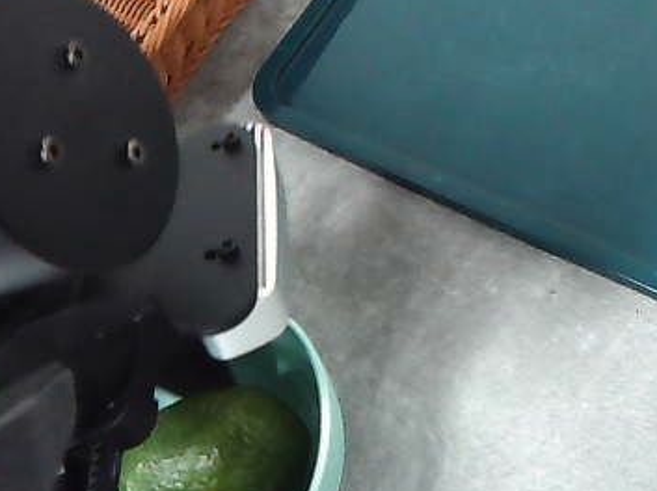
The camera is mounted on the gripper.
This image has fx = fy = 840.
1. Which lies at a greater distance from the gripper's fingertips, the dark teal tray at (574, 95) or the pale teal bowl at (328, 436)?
The dark teal tray
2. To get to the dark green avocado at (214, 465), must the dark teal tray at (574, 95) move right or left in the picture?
Left
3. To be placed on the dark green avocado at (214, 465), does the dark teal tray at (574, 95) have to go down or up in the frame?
Down
